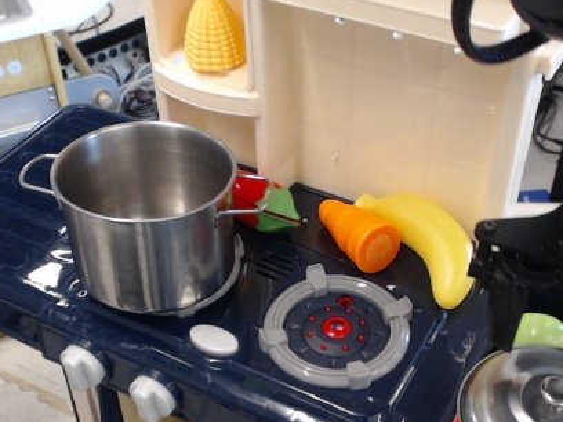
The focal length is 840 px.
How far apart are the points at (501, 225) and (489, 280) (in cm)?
2.5
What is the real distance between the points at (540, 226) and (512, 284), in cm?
2.8
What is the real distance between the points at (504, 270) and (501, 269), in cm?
0.1
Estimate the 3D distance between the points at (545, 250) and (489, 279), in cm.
2.7
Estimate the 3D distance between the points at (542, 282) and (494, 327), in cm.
3.3
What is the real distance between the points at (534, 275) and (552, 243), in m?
0.019
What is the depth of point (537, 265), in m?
0.377
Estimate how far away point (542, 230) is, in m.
0.365
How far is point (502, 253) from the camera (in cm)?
37.1
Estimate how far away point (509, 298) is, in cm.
37.5
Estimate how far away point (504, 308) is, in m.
0.380
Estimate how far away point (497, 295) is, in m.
0.375
